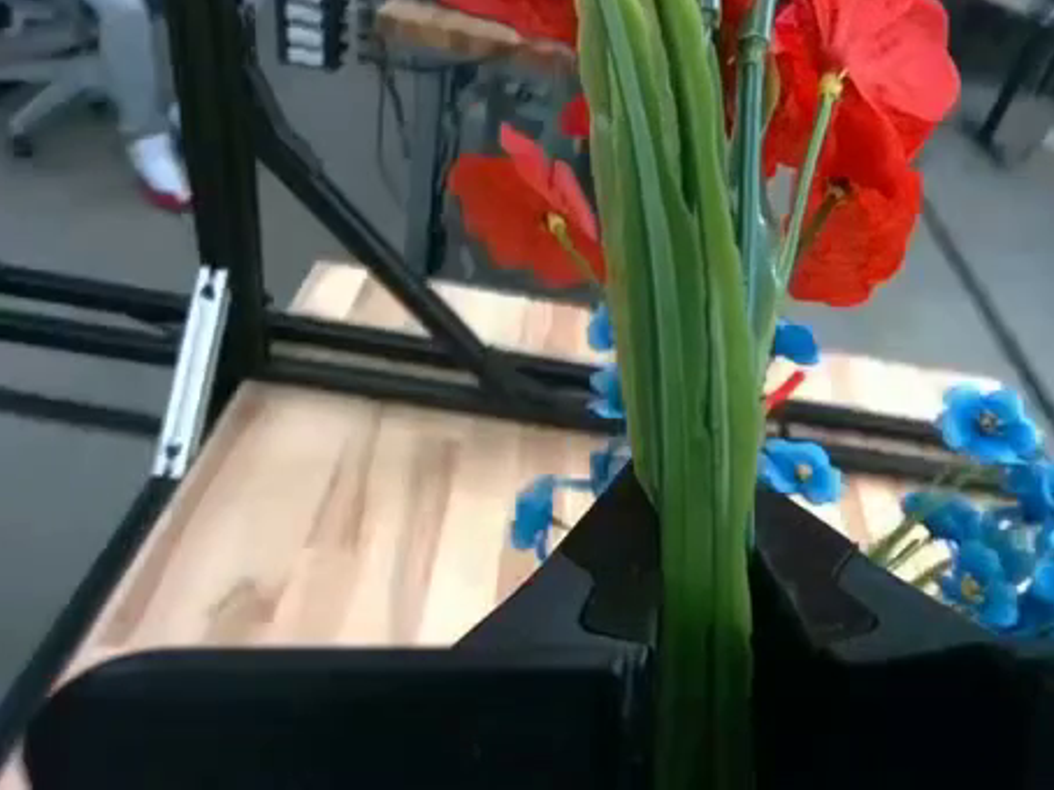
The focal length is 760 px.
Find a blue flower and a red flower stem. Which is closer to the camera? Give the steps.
Blue flower: at (990, 431), depth ≈ 27.2 cm
Red flower stem: at (829, 84), depth ≈ 10.1 cm
Comparison: 10.1 < 27.2
Answer: red flower stem
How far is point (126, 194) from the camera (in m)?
2.288
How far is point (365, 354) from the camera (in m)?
0.666
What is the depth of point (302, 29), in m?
1.565
